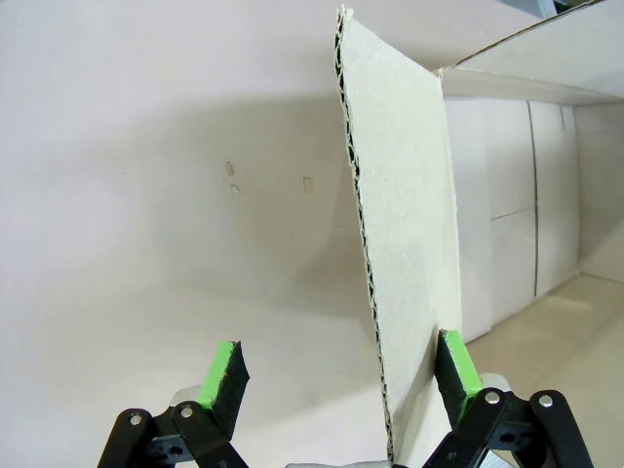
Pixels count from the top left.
what is distance of point (284, 305) to the camera
Answer: 265 millimeters.
Roughly how far is point (377, 264) from point (189, 147) in the actual scene?
Answer: 176 millimeters.
Report the point-to-point distance between point (91, 401) and point (159, 323).
Answer: 94 millimeters.
Tell me how far it is between point (284, 305) and point (283, 417).
Answer: 106 millimeters.
